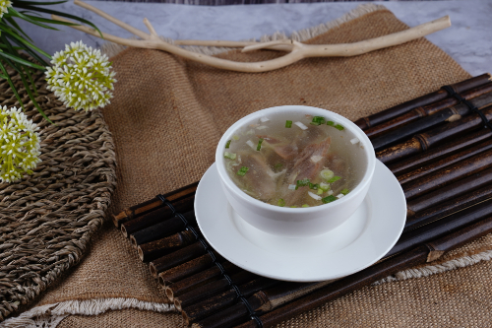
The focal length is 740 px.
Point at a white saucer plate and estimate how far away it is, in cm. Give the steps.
Pixel: (305, 251)
Edges: (205, 235), (401, 229)
Size in pixels = √((401 − 205)² + (235 − 229)²) = 196 px
Physical size ≈ 14.9 cm
Depth = focal length × physical size / size in pixels = 740 × 14.9 / 196 = 56.3 cm
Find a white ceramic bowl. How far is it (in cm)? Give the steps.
Pixel: (284, 214)
Edges: (223, 188), (369, 184)
Size in pixels = √((369 − 223)² + (188 − 184)²) = 146 px
Physical size ≈ 10.6 cm
Depth = focal length × physical size / size in pixels = 740 × 10.6 / 146 = 53.7 cm
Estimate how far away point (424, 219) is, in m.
0.613
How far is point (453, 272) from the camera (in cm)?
60.7
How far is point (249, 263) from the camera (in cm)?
54.3
